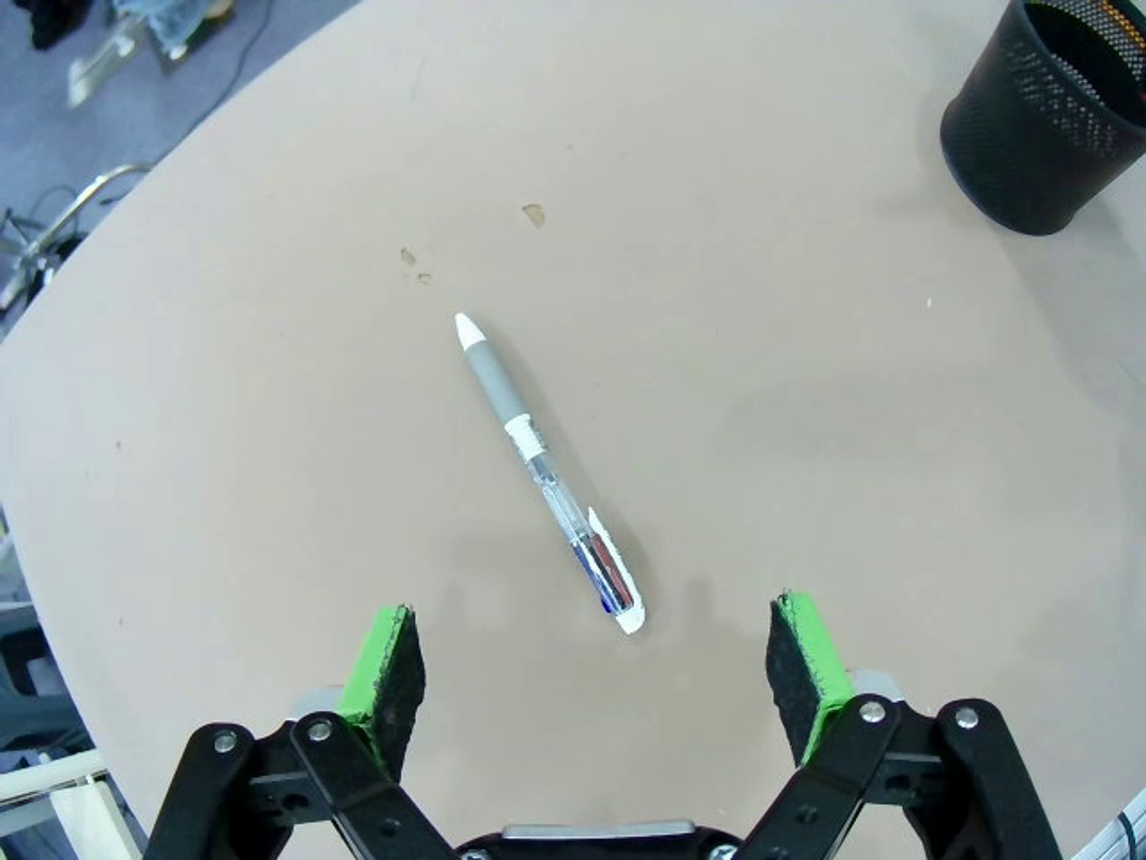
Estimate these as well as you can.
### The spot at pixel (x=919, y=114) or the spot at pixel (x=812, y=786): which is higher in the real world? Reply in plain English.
Of the spot at pixel (x=919, y=114) and the spot at pixel (x=812, y=786), the spot at pixel (x=812, y=786) is higher.

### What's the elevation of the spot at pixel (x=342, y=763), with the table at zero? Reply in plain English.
The spot at pixel (x=342, y=763) is 15.8 cm above the table.

